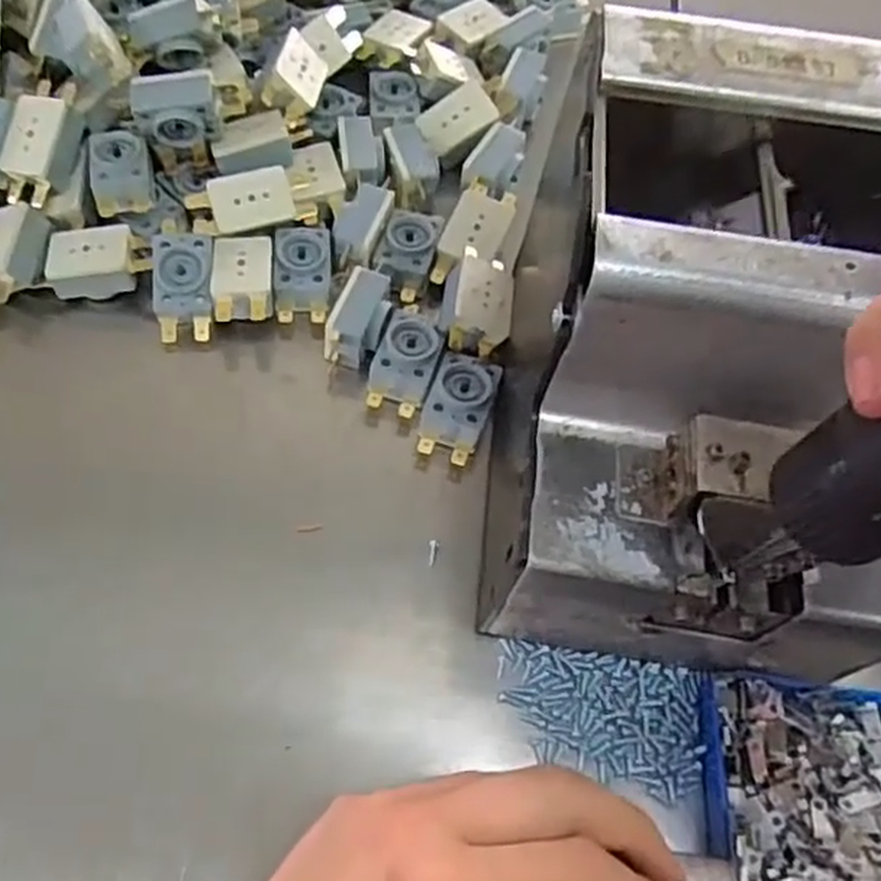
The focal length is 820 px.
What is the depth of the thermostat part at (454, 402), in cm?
35.1
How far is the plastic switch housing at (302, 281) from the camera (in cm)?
38.6
